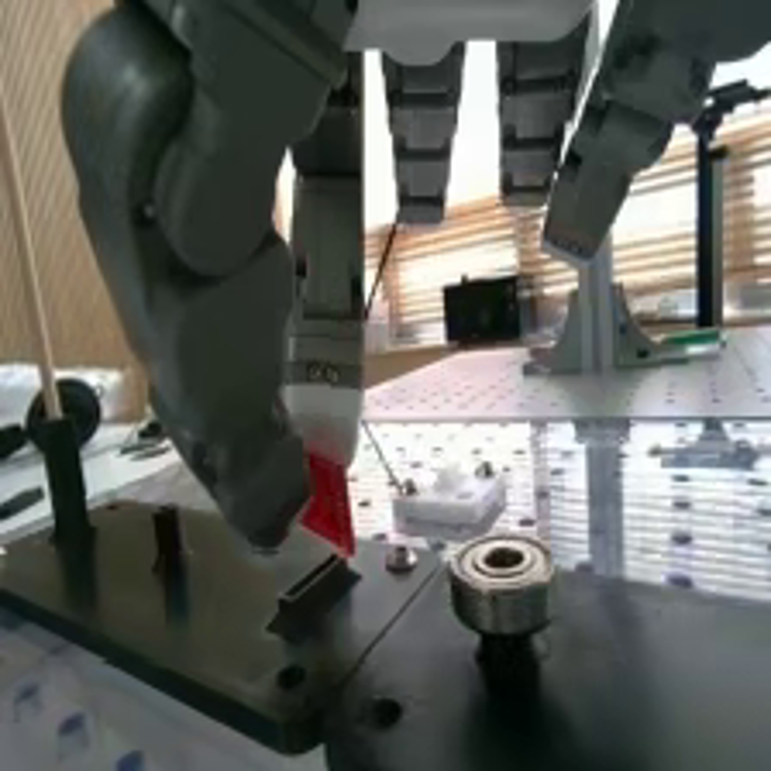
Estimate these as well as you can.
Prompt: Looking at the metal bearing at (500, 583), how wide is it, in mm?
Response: 19mm.

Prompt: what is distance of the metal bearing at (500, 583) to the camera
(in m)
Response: 0.095m.

